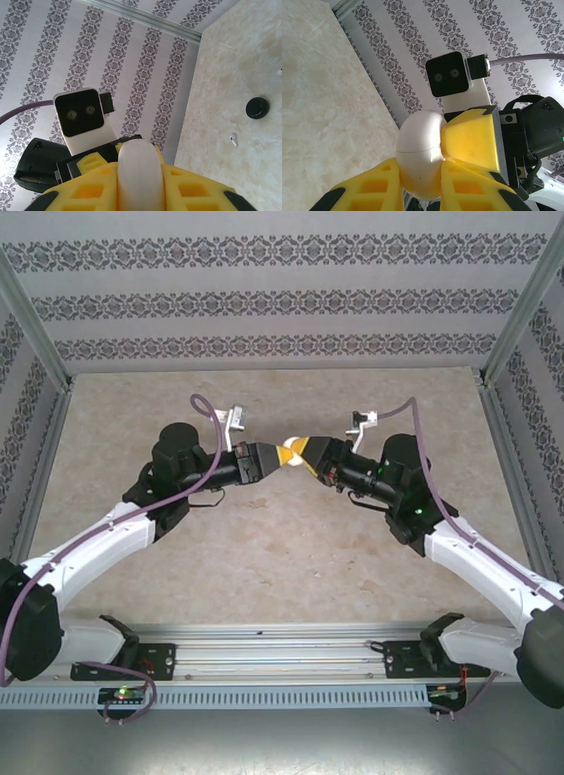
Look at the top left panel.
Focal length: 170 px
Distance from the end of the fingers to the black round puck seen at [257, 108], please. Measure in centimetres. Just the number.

37.0

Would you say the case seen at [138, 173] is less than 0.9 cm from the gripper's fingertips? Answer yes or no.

No

